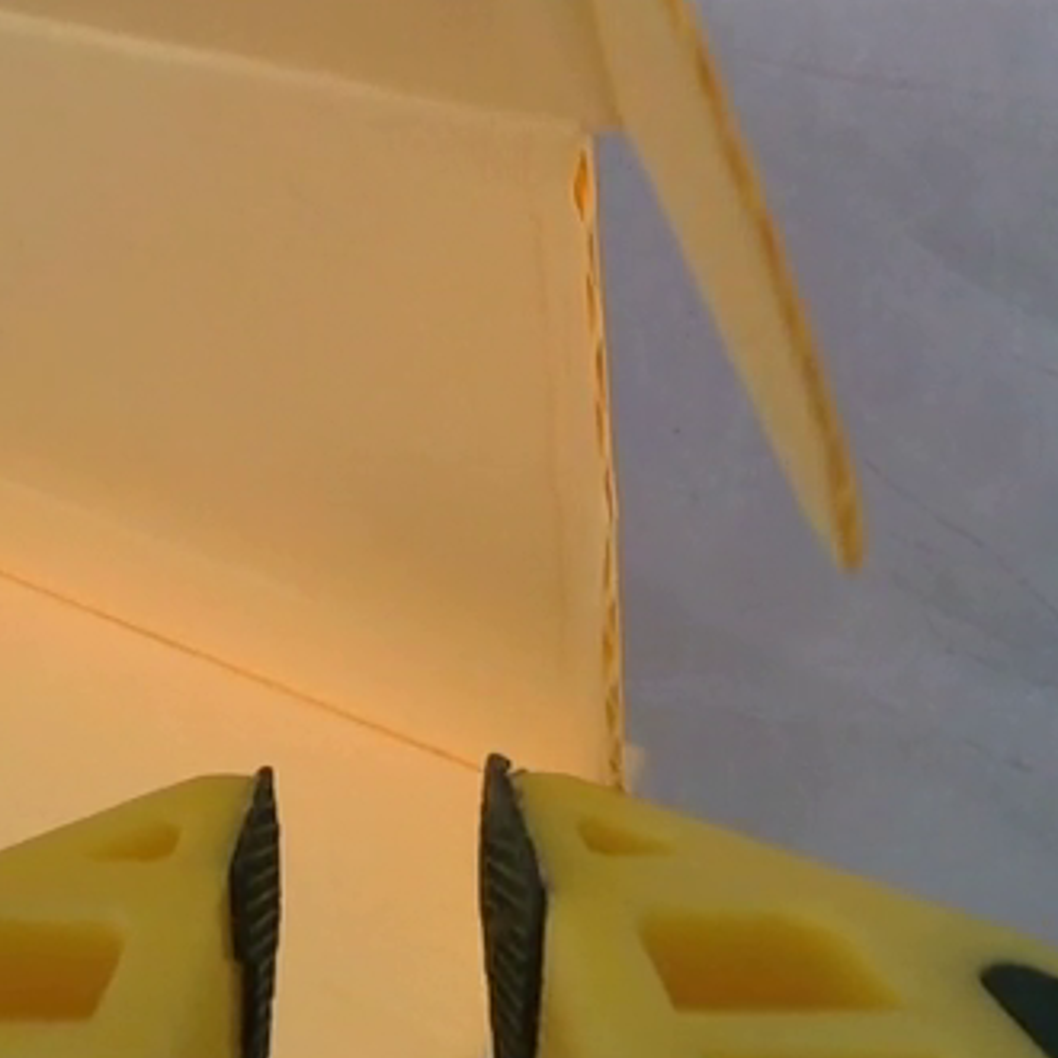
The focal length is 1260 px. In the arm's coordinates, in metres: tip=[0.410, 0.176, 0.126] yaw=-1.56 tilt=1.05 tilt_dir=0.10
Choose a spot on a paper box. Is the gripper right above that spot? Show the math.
Paper box: pixel (59, 43)
Where the gripper would land: (496, 1019)
Gap right in the picture ~ -0.020 m
Gap up in the picture ~ 0.055 m
Picture right, in the arm's axes = (cos(yaw), sin(yaw)) = (cos(-1.56), sin(-1.56)) = (0.011, -1.000)
Picture up, in the arm's axes = (-sin(yaw), cos(yaw)) = (1.000, 0.011)
Move = gap right * picture right + gap up * picture up = -0.020 * (0.011, -1.000) + 0.055 * (1.000, 0.011) = (0.055, 0.021) m
Goal = tip + move = (0.410, 0.176) + (0.055, 0.021) = (0.465, 0.197) m
Distance to move = sqrt(0.055**2 + 0.021**2) = 0.059 m
Lined up (within 0.02 m)? 0.059 >= 0.02, so no
